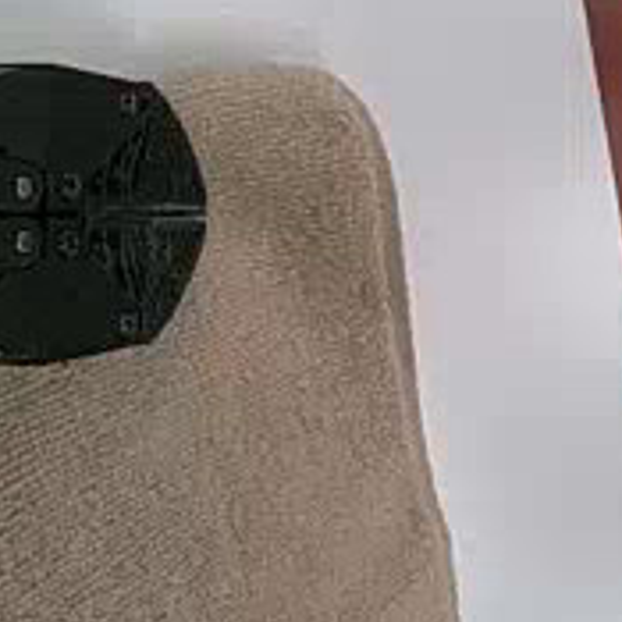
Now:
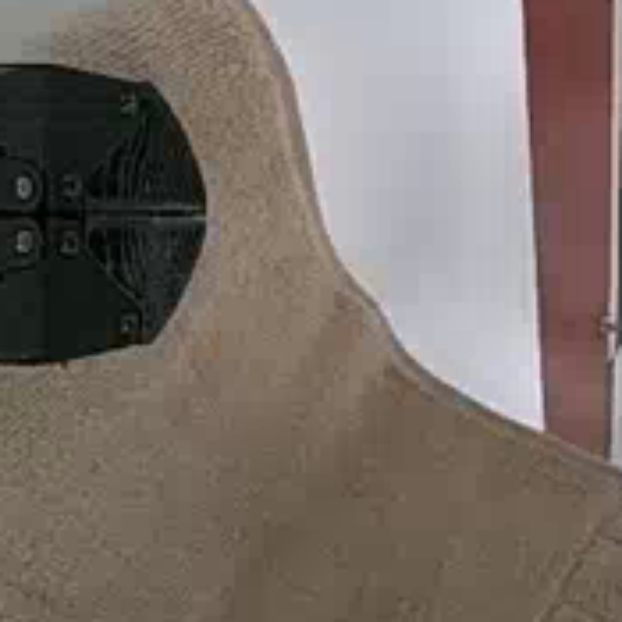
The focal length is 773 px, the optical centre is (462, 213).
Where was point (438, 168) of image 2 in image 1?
[560, 438]
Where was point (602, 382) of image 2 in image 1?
out of view
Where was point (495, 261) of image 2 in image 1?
out of view
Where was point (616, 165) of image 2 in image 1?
out of view
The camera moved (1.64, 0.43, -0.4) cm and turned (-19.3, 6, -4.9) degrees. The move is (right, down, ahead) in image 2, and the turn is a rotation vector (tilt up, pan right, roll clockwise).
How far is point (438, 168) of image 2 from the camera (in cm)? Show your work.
In image 1: (560, 438)
Lens distortion: small
Corrected for the turn = (560, 438) rotated by (19.3, -6, 4.9) degrees = (468, 175)
Disparity in x = 468 − 438 = 30 px
Pixels from centre = 468 − 462 = 6 px
Depth = (focal length × move right − pixels from centre × move ahead) / disparity = (773 × 1.64 − 6 × (-0.4)) / 30 = (1267.72 − (-2.4)) / 30 = 1270.12 / 30 = 42.3 cm
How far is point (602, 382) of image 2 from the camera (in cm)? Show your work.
In image 1: out of view, so can't triangulate
Depth by eye ≈ 377.4 cm
